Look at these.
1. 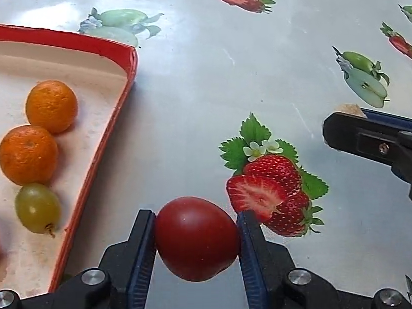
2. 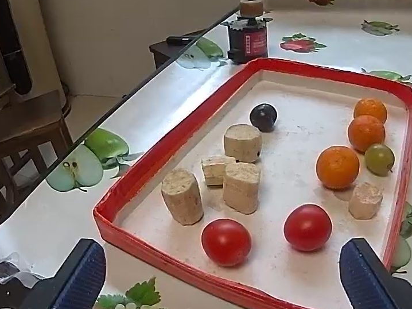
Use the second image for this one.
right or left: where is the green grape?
right
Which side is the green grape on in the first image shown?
left
